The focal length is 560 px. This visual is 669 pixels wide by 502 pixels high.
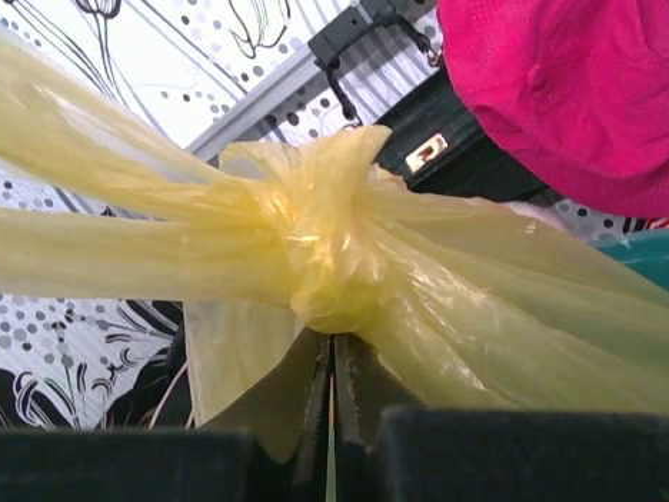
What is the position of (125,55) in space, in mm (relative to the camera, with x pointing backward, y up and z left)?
(-661, 234, 250)

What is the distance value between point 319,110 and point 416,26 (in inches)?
5.84

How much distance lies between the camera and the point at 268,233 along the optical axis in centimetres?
14.4

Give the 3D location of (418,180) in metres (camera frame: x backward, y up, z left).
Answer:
(-0.523, 0.065, -0.078)

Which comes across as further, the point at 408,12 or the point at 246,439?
the point at 408,12

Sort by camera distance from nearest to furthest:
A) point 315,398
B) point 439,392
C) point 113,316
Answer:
1. point 315,398
2. point 439,392
3. point 113,316

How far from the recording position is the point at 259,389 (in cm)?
9.4

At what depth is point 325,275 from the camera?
126 mm

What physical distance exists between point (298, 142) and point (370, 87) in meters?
0.118

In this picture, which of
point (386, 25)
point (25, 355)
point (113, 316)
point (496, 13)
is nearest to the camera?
point (496, 13)

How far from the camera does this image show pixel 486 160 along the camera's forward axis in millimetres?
499

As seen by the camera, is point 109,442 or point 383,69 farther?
point 383,69

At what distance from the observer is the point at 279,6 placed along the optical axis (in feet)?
1.854

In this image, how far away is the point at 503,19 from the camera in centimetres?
36.0

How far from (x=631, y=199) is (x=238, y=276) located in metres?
0.406

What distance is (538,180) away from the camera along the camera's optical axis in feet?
1.641

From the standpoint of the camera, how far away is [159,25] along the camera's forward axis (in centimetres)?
62.3

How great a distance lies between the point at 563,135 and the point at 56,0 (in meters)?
0.595

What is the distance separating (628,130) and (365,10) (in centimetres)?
24.5

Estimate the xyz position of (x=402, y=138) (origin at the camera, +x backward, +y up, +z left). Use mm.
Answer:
(-519, 105, -63)

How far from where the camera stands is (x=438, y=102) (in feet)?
1.630

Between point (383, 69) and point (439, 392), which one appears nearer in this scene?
point (439, 392)
